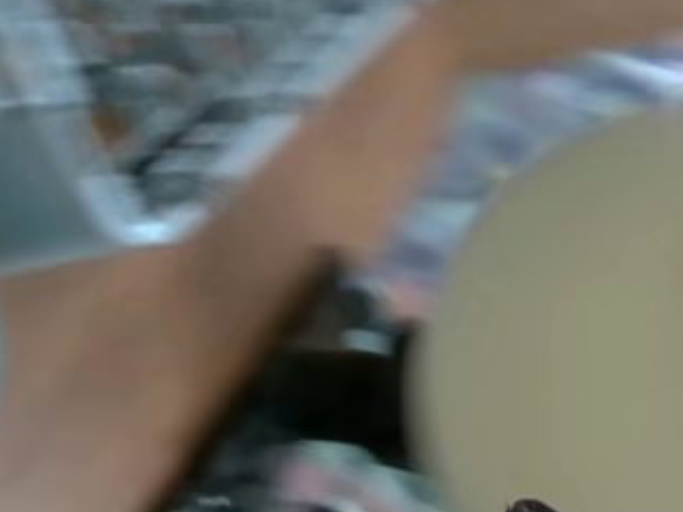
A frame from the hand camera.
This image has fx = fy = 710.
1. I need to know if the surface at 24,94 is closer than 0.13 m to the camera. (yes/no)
No.
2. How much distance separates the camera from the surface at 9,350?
About 0.33 m.
